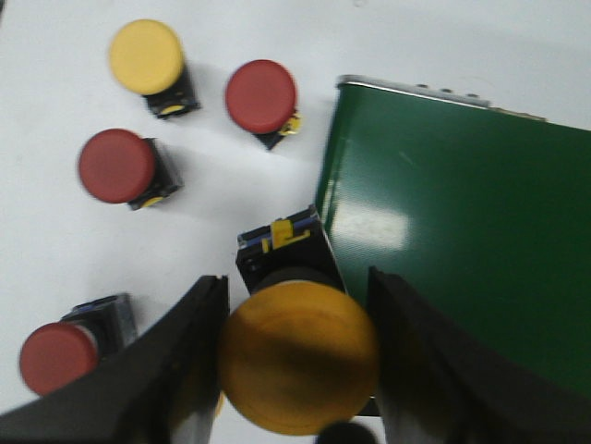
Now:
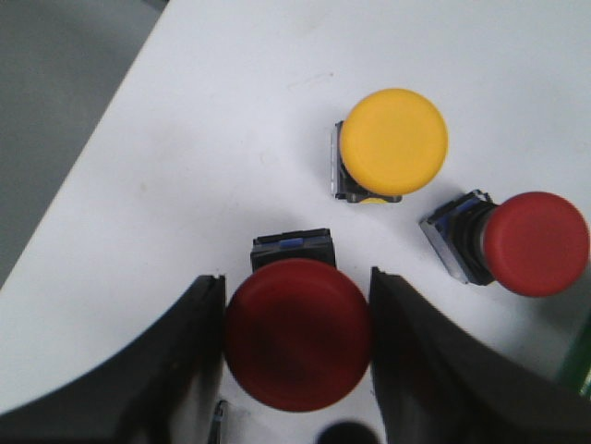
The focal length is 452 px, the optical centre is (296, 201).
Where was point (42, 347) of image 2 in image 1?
out of view
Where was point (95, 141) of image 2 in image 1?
out of view
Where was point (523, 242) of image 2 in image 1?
[247, 97]
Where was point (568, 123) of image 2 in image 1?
[318, 14]
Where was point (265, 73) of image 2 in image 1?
[83, 45]
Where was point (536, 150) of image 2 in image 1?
[301, 41]
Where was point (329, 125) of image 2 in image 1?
hidden
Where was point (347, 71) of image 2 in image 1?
hidden
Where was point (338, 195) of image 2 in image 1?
[157, 115]
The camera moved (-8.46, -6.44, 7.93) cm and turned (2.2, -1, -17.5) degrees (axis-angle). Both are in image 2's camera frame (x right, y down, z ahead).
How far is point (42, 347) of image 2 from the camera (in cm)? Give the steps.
Same point in image 1: out of view, so can't triangulate
Depth ≈ 22.6 cm
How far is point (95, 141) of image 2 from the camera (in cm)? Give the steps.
Same point in image 1: out of view, so can't triangulate
Depth ≈ 22.9 cm
